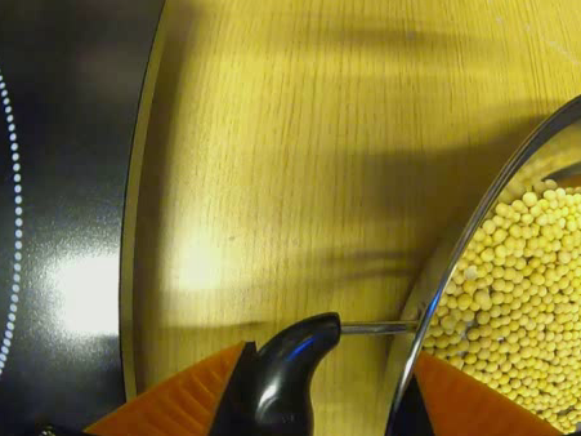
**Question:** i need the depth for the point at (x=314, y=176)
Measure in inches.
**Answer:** Somewhere near 6.7 in.

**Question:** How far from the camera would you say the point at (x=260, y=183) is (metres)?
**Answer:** Its depth is about 0.168 m.

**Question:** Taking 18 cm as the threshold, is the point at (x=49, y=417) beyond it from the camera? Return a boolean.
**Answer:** false

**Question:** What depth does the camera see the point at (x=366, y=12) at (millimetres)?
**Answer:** Depth: 176 mm.

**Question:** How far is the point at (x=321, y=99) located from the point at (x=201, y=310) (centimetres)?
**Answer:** I'd say 11.3 cm.

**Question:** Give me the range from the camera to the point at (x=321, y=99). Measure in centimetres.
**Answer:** About 17.1 cm.

